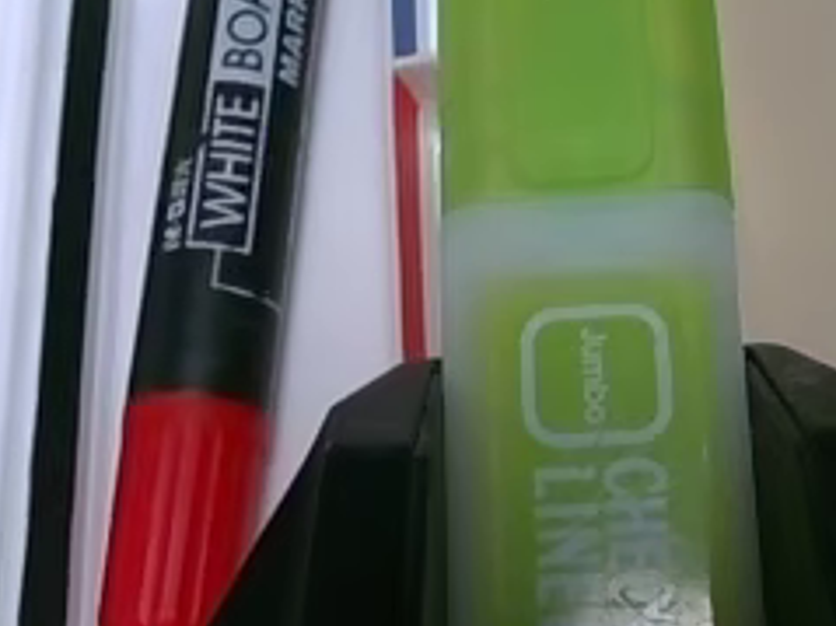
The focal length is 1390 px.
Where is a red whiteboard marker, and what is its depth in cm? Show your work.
Pixel: (218, 225)
Edge pixels: (154, 229), (289, 246)
Size in the image = sqrt((289 - 154)**2 + (246 - 229)**2) = 136 px
Actual size ~ 1.7 cm
Depth = focal length * actual size / size in the image = 1390 * 1.7 / 136 = 17.4 cm
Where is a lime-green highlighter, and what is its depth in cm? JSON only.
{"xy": [582, 382], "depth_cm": 10.6}
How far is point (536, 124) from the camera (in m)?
0.113
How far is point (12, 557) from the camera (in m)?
0.165
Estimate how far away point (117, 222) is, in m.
0.185
